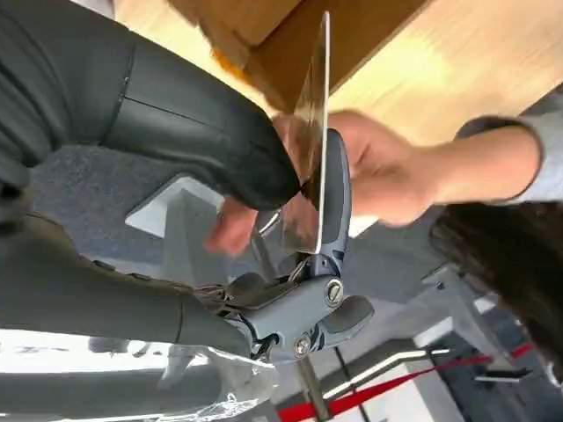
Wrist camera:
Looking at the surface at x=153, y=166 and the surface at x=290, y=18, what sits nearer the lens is the surface at x=290, y=18.
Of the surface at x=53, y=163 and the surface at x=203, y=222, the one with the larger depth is the surface at x=203, y=222.
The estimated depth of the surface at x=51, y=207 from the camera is 1.37 m.
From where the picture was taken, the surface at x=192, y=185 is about 1.51 m away.
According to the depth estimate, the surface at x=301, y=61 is 0.19 m from the camera.
